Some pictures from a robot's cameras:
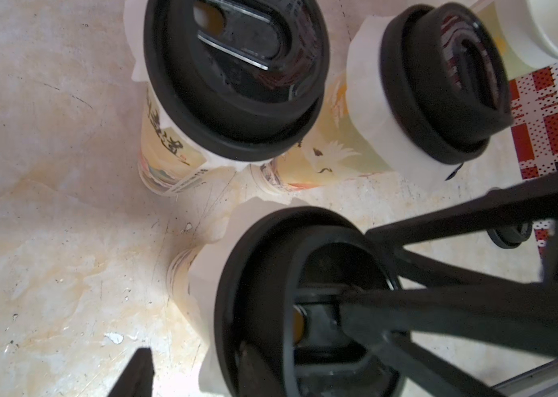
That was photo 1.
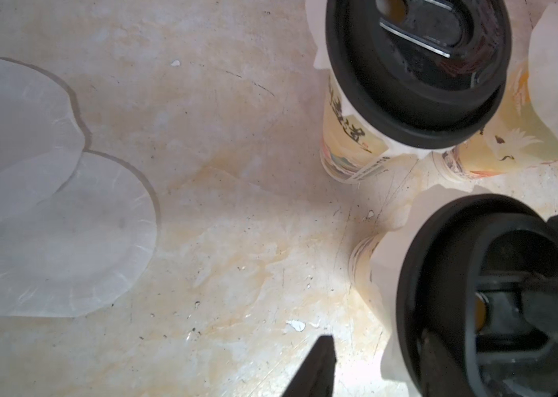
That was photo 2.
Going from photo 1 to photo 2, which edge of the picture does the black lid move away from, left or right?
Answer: left
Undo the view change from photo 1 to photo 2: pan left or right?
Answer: right
